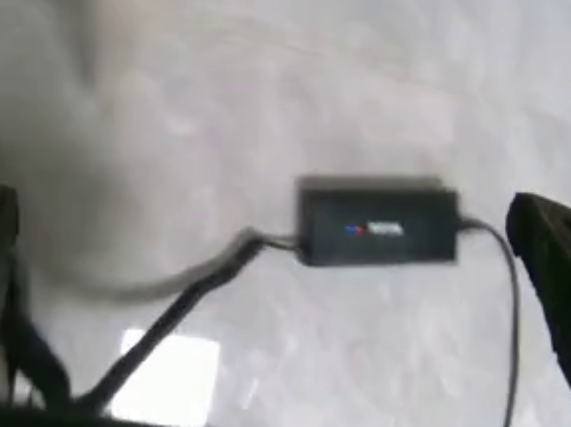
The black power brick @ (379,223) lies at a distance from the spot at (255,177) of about 16.4 centimeters.
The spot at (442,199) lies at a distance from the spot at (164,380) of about 42.0 centimeters.
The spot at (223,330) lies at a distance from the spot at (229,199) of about 16.8 centimeters.
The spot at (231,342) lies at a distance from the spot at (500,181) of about 43.0 centimeters.
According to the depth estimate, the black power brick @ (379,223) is 82.5 centimeters from the camera.
